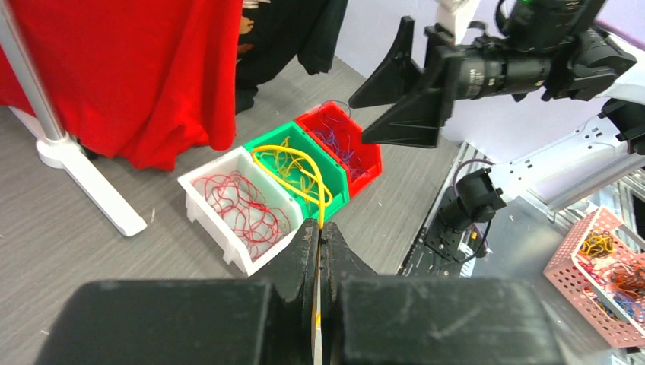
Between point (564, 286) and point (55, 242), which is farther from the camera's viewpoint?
point (564, 286)

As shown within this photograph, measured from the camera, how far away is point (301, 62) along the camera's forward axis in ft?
1.991

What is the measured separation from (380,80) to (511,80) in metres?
0.143

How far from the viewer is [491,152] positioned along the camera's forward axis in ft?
2.956

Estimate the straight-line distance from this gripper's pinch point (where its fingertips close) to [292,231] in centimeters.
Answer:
38.4

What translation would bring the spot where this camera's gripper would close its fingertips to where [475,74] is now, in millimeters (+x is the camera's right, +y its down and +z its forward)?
(156, -128, 180)

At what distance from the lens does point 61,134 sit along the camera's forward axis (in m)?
0.467

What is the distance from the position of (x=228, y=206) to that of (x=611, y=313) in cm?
78.5

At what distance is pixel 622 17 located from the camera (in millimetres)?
600

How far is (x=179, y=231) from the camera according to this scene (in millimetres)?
505

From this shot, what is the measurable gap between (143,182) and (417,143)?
16.93 inches

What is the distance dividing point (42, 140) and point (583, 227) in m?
1.099

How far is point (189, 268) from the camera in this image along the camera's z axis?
0.481 meters

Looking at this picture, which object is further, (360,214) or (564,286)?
(564,286)

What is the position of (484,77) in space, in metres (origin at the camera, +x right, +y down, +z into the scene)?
(0.166, -0.109, 0.333)

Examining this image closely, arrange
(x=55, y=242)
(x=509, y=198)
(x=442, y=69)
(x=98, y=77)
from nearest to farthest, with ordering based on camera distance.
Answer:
1. (x=442, y=69)
2. (x=98, y=77)
3. (x=55, y=242)
4. (x=509, y=198)

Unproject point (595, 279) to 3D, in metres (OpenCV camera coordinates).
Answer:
(0.615, 0.214, 0.733)

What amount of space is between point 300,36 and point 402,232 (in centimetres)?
42.3

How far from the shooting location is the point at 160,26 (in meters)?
0.335

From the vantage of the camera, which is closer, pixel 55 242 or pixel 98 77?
pixel 98 77

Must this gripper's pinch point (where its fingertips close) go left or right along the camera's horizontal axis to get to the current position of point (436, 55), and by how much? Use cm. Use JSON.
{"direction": "right", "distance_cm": 10.5}

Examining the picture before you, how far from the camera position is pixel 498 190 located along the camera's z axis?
1.937 ft

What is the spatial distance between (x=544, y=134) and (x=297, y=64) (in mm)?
642

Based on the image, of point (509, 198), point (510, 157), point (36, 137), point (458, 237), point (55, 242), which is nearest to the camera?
point (55, 242)

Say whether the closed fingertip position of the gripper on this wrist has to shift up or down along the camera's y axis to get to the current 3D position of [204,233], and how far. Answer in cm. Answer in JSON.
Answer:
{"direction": "down", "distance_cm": 5.9}

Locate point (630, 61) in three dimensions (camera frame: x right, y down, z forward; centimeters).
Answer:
(31.9, -12.7, 33.8)

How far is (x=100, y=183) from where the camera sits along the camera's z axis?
1.577 ft
